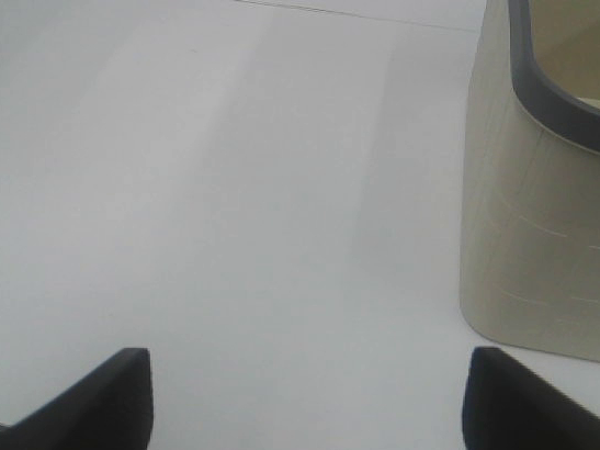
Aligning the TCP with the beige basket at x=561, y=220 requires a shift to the right.
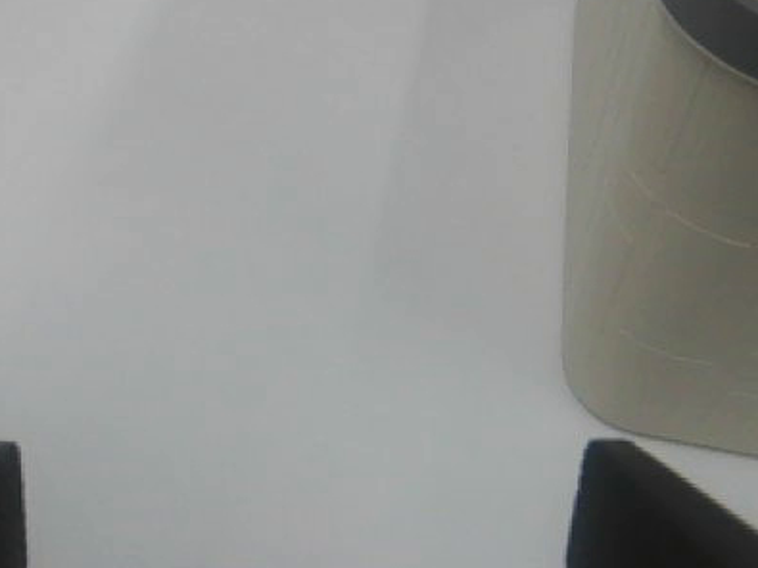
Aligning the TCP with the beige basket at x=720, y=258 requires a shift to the right.
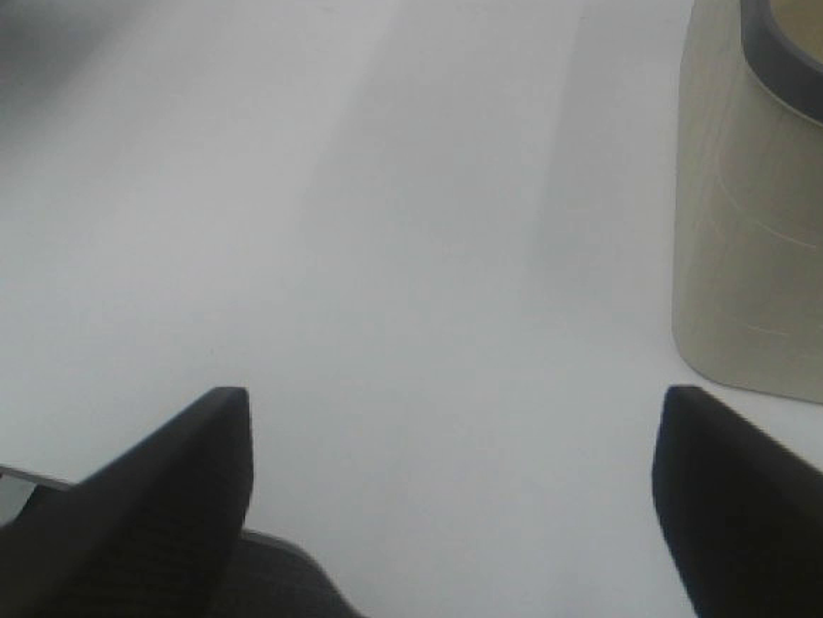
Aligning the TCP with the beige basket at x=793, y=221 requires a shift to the right.
